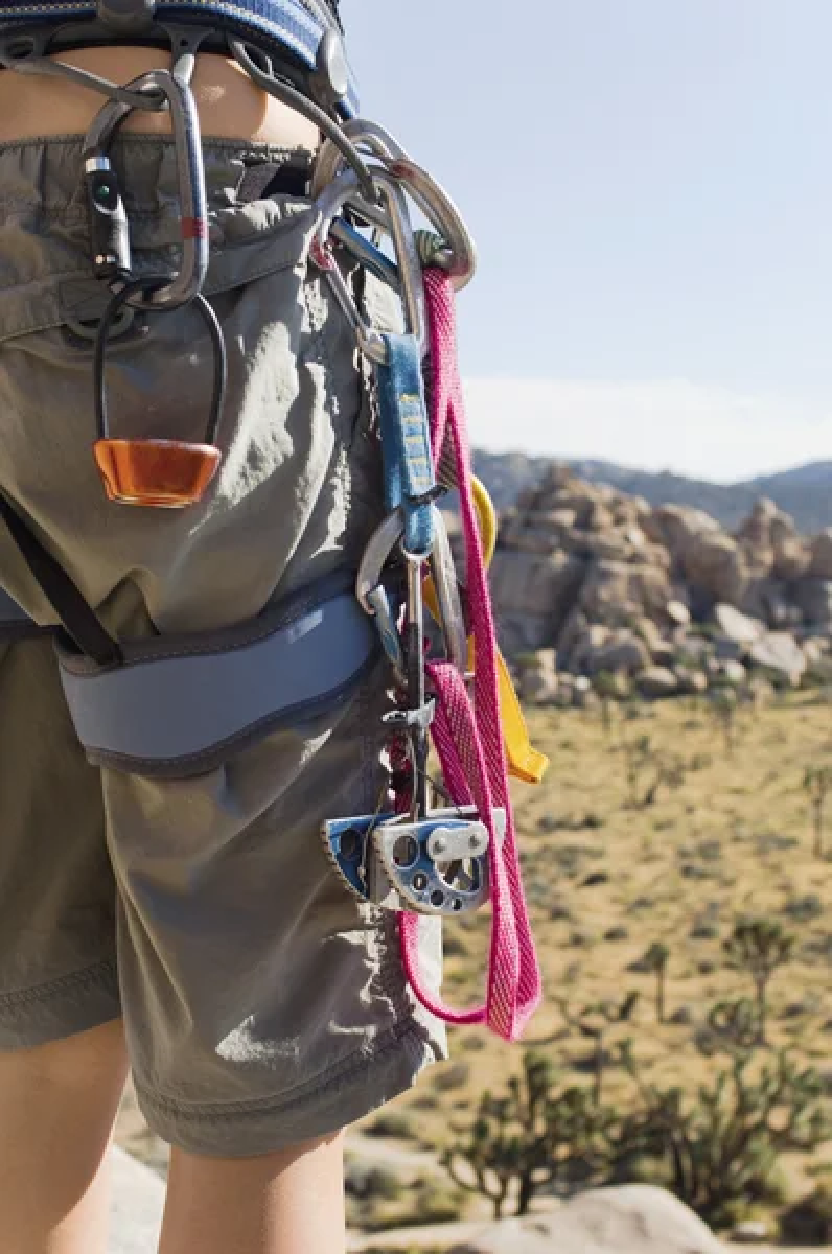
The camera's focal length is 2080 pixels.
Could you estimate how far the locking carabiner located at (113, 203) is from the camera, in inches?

The locking carabiner located at (113, 203) sits about 39.0 in away.

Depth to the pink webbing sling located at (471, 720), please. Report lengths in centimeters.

About 105.4 cm from the camera.

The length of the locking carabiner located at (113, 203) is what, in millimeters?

around 111 mm

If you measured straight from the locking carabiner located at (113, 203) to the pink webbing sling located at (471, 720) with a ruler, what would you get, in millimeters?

Around 309 mm.

